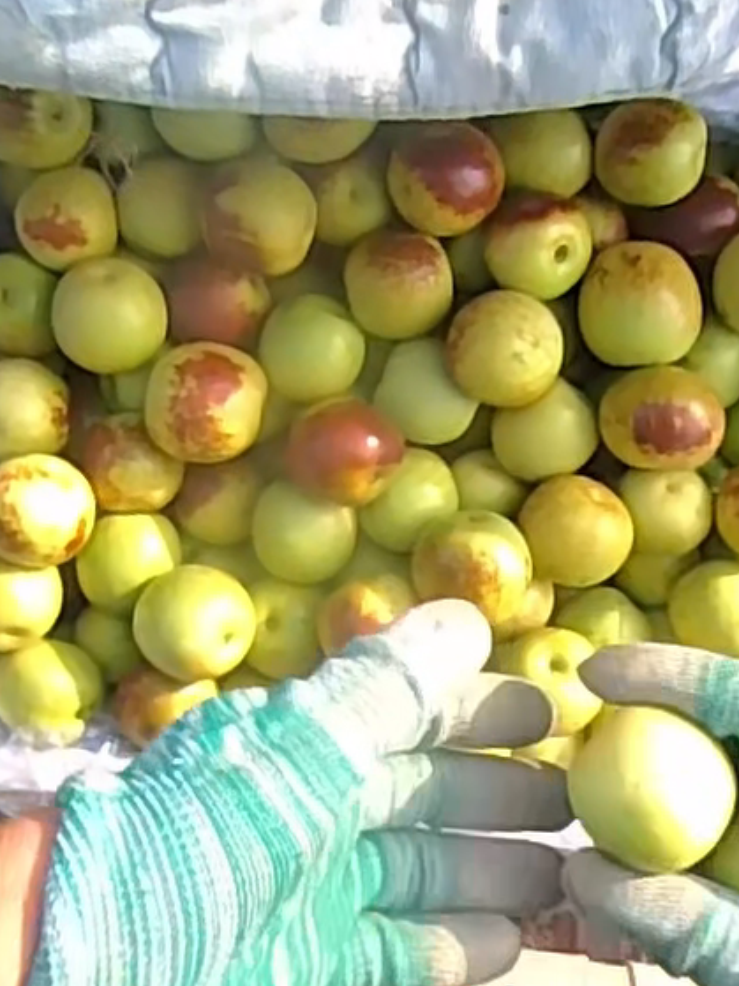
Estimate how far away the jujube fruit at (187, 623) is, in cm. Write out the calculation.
Edges: (131, 623), (257, 623)
Real size: about 4.5 cm
Apparent size = 257 - 131 = 126 px
Focal length: about 1140 px
Distance from the camera = focal length * real size / apparent size = 1140 * 4.5 / 126 = 40.7 cm
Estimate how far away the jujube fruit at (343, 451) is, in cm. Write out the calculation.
Edges: (294, 419), (389, 479)
Real size: about 4.0 cm
Apparent size = sqrt((389 - 294)^2 + (479 - 419)^2) = 112 px
Distance from the camera = focal length * real size / apparent size = 1140 * 4.0 / 112 = 40.7 cm
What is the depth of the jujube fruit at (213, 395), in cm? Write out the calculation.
Edges: (143, 401), (266, 401)
Real size: about 4.3 cm
Apparent size = 266 - 143 = 123 px
Distance from the camera = focal length * real size / apparent size = 1140 * 4.3 / 123 = 39.9 cm
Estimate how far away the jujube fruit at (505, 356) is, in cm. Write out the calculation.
Edges: (444, 349), (565, 349)
Real size: about 4.2 cm
Apparent size = 565 - 444 = 121 px
Distance from the camera = focal length * real size / apparent size = 1140 * 4.2 / 121 = 39.6 cm
